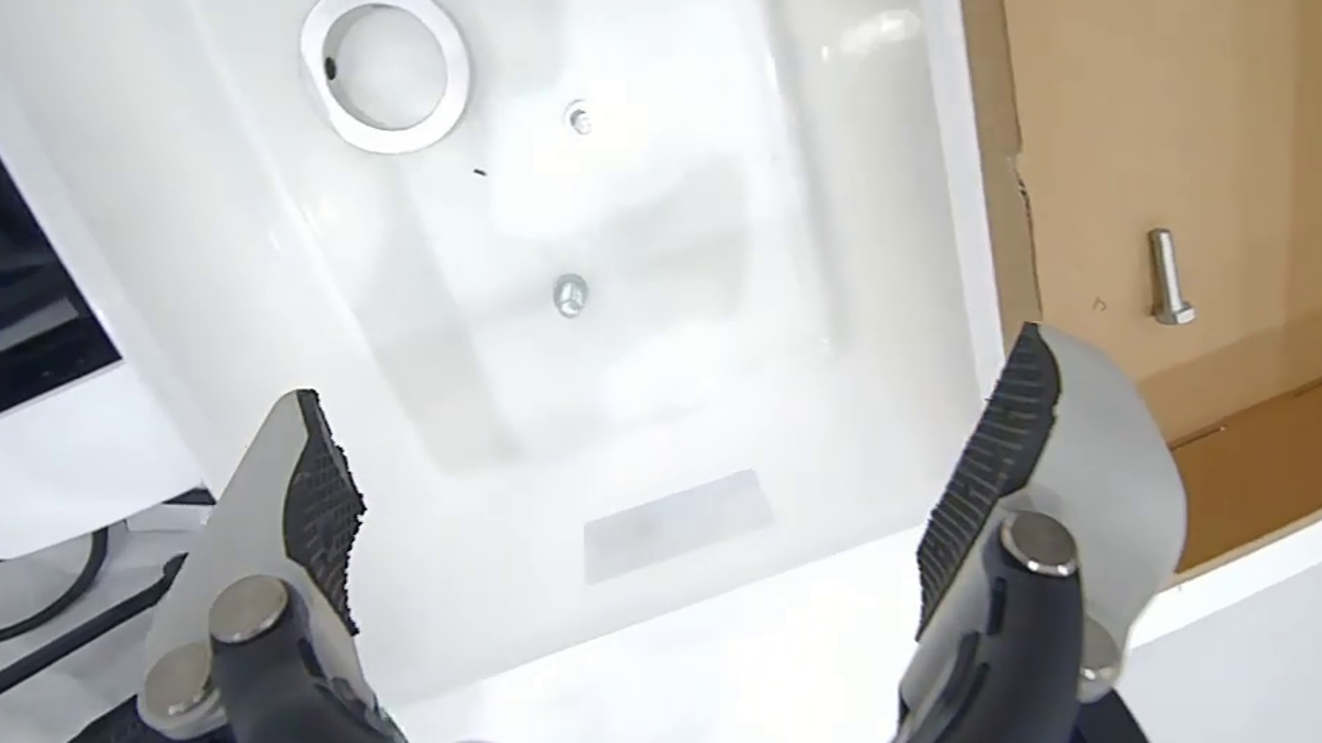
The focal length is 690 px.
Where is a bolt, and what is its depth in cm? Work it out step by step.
Position in the image: (1173, 313)
Endpoints: (1170, 231), (1174, 324)
Span in the image = sqrt((1174 - 1170)^2 + (324 - 231)^2) = 93 px
True span ≈ 4.0 cm
Depth = focal length * true span / span in the image = 690 * 4.0 / 93 = 29.7 cm
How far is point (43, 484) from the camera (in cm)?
60.4
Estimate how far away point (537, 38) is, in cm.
22.2
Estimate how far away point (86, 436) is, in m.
0.592
